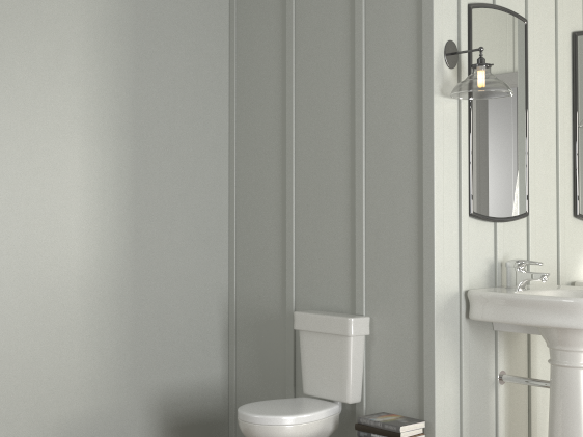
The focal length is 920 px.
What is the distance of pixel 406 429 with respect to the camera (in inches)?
134

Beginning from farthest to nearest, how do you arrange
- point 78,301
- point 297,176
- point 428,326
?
1. point 297,176
2. point 78,301
3. point 428,326

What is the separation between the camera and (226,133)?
4329 mm

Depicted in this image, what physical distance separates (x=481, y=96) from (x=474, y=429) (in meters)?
1.30

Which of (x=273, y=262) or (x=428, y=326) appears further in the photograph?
(x=273, y=262)

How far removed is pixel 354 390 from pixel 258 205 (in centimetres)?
99

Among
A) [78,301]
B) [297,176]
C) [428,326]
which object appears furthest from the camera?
[297,176]

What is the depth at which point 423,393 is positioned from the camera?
139 inches

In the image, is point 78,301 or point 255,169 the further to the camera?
point 255,169

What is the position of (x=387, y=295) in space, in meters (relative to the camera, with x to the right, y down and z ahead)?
(0.37, 0.30, 3.67)

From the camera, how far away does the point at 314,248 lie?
13.0 feet

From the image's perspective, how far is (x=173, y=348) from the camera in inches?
162

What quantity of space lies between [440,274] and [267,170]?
102 cm

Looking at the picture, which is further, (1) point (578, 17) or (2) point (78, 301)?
(1) point (578, 17)

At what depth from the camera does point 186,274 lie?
4156mm

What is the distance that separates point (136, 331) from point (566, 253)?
1.94 metres

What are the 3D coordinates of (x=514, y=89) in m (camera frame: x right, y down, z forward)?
(0.92, -0.53, 3.87)

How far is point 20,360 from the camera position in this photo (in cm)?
357

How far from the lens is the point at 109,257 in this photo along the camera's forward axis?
3.86 meters

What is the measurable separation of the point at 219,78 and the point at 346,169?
0.87 m

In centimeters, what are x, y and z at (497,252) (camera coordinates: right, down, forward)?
(83, 14, 379)

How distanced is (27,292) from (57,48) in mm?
1001

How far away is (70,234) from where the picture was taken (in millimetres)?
3725
